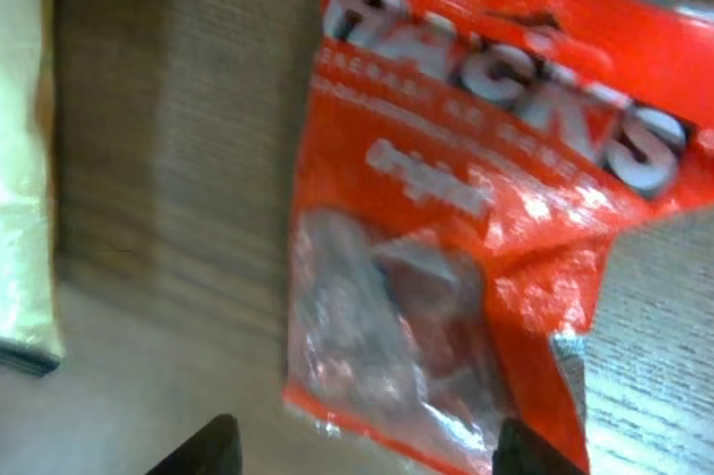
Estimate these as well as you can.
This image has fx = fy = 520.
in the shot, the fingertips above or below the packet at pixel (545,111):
below
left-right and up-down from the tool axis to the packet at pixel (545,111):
4 centimetres right, 5 centimetres up
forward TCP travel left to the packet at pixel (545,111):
5 centimetres
